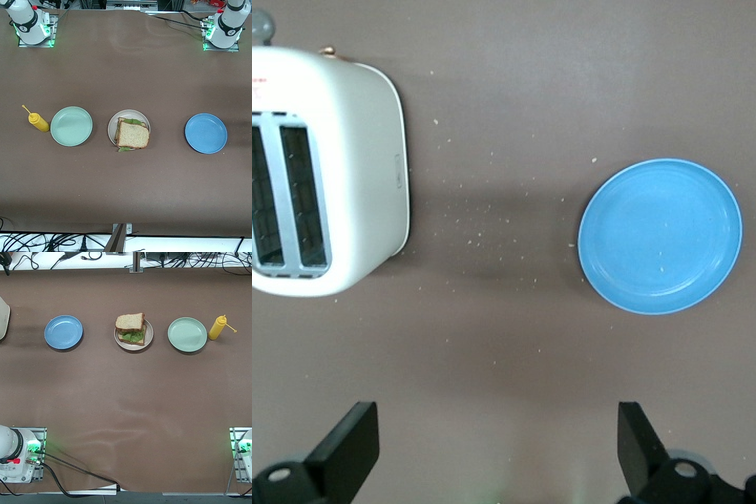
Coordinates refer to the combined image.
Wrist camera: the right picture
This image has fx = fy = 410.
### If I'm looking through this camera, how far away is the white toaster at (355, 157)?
14.3 inches

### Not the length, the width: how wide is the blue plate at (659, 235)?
7.8 inches

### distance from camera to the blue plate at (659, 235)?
20.1 inches

